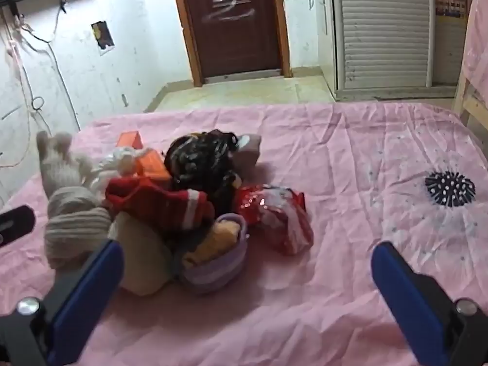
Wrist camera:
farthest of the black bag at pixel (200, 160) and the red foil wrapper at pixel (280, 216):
black bag
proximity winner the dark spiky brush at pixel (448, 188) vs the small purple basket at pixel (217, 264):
small purple basket
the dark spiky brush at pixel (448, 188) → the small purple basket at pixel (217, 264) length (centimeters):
22
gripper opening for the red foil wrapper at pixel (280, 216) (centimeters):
4
